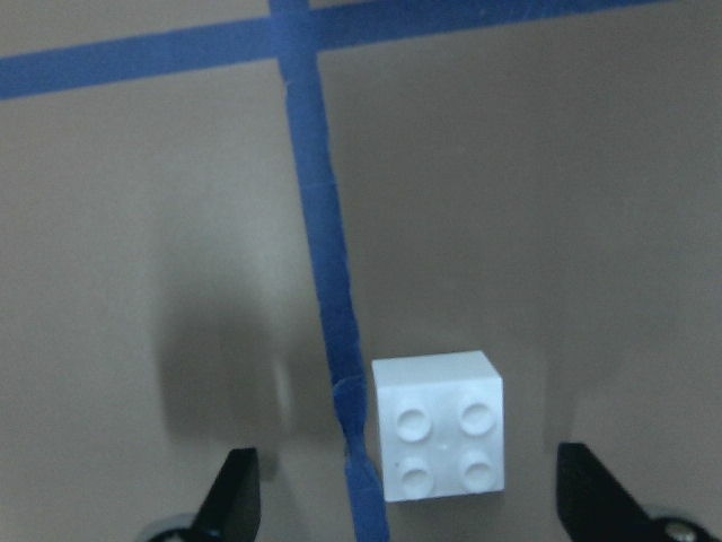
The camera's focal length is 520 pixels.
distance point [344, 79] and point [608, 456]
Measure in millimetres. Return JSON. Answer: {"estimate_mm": 136}
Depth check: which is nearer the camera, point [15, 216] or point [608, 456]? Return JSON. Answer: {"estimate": "point [15, 216]"}
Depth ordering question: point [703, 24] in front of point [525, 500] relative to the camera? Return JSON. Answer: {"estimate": true}
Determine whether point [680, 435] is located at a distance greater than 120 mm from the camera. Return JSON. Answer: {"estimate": true}
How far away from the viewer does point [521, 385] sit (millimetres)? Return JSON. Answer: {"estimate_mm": 156}
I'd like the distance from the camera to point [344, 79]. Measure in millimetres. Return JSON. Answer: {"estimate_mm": 135}
